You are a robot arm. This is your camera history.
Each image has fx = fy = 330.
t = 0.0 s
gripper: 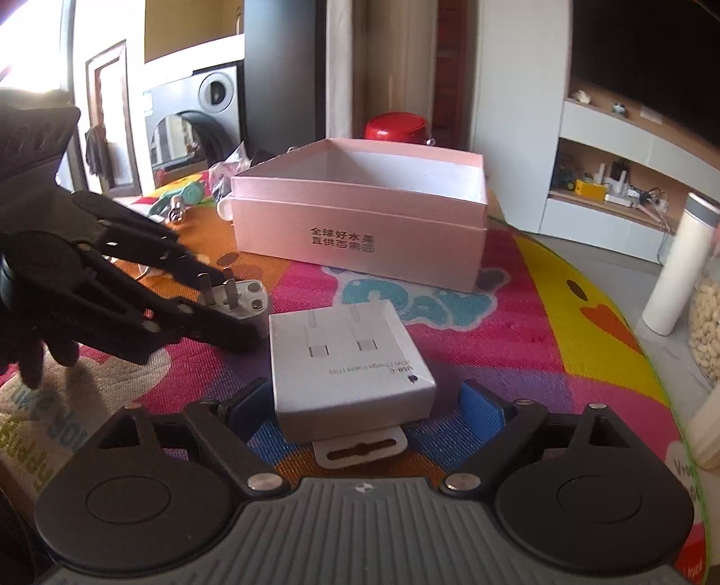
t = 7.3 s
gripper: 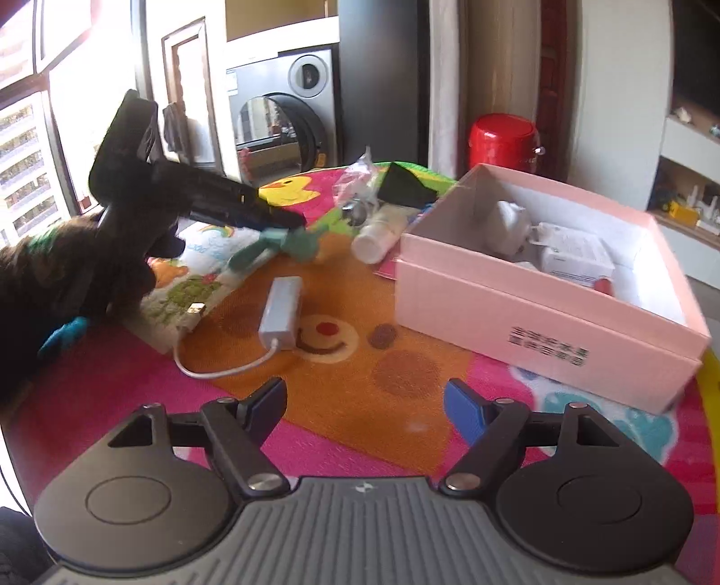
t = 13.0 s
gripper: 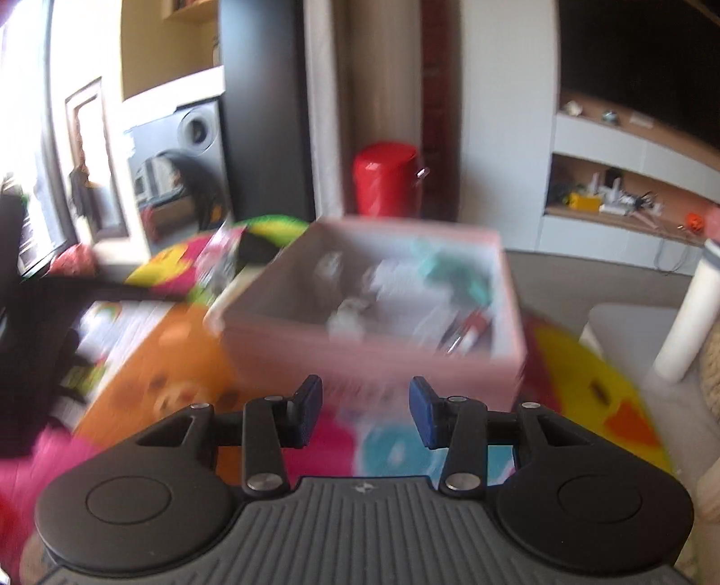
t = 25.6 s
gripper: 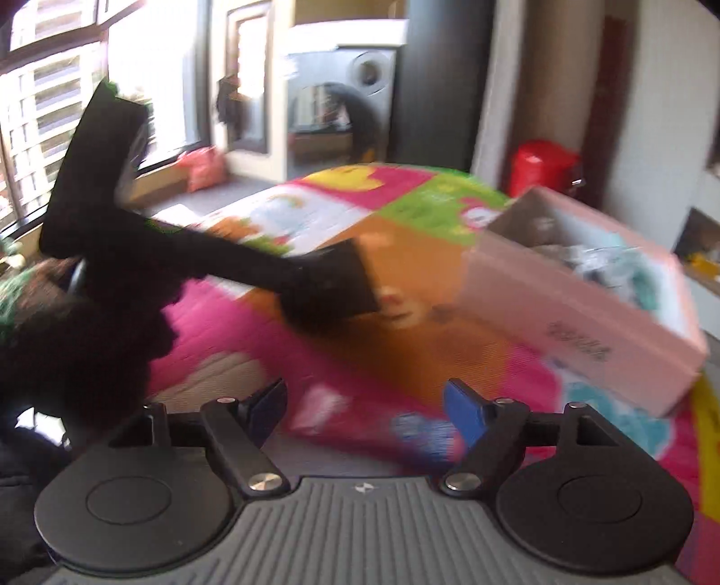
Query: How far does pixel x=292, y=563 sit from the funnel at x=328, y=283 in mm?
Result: 188 mm.
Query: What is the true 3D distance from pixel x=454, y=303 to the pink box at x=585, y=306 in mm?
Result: 105 mm.
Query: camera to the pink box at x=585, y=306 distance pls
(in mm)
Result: 184 mm.
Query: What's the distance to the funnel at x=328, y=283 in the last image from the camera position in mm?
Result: 217 mm.
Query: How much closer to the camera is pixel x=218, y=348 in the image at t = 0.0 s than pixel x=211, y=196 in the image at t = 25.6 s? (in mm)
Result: 1599 mm.
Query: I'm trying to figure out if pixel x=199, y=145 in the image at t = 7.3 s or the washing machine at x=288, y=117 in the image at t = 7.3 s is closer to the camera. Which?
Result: The washing machine at x=288, y=117 in the image at t = 7.3 s.
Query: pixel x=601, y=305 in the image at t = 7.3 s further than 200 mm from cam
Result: No.
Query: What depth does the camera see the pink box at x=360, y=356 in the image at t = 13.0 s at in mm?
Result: 191 mm.
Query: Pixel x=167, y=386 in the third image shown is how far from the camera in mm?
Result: 245 mm.
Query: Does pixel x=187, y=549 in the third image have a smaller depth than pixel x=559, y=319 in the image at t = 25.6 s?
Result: Yes.
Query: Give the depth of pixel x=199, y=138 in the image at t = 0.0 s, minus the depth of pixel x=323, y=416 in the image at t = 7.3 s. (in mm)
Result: 937 mm.
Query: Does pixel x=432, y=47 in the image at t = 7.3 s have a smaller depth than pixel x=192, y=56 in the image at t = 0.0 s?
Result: Yes.
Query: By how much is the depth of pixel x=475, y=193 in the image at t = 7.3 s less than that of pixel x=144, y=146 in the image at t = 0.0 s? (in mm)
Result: 1067 mm.
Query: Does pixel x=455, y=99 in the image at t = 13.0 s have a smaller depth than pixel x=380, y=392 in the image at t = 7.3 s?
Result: No.
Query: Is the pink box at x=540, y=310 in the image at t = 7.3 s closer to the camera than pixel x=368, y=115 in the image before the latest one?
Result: Yes.
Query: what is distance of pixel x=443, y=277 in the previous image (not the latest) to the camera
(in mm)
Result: 319 mm.
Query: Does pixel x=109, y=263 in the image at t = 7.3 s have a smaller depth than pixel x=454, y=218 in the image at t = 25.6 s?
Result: Yes.
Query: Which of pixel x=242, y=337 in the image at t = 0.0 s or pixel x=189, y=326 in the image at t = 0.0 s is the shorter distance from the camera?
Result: Pixel x=189, y=326 in the image at t = 0.0 s.
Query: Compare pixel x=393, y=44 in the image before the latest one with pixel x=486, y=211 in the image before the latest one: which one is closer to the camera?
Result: Pixel x=393, y=44 in the image before the latest one.
